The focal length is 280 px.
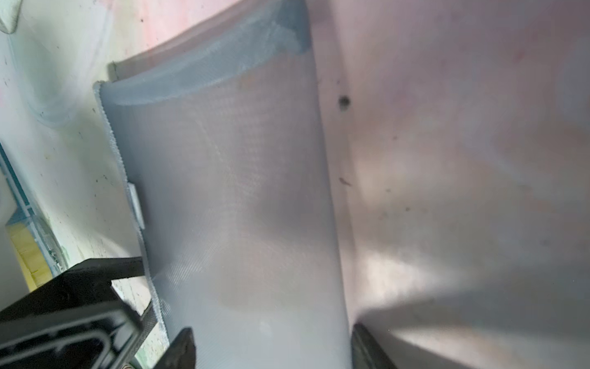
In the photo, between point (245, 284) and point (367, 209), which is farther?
point (245, 284)

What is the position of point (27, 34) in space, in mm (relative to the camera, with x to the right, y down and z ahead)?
(-186, -97, 171)

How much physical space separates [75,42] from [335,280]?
17.2 centimetres

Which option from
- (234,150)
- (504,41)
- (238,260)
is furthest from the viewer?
(238,260)

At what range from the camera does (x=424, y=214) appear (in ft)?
0.23

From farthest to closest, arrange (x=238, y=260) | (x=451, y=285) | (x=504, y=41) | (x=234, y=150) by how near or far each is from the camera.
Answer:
(x=238, y=260) > (x=234, y=150) > (x=451, y=285) > (x=504, y=41)

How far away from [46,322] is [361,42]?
16.8 cm

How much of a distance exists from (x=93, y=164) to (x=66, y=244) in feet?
0.86

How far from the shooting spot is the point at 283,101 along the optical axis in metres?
0.08

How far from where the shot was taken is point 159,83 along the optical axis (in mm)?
104

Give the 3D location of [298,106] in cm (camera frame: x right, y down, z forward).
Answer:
(0.1, -2.0, 7.8)

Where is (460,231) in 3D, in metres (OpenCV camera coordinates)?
(0.037, 0.010, 0.069)

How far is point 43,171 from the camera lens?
28.9cm

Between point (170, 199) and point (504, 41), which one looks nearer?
point (504, 41)

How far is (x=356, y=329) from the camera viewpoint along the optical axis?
9.3 cm

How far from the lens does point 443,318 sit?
0.261 feet

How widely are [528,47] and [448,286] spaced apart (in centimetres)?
5.1

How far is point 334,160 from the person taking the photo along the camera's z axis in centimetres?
7.9

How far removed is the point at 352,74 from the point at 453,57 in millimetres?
20

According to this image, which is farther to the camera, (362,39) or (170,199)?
(170,199)

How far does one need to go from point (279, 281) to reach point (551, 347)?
0.249 feet

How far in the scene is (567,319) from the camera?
0.210 feet

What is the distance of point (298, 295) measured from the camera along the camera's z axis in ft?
0.36
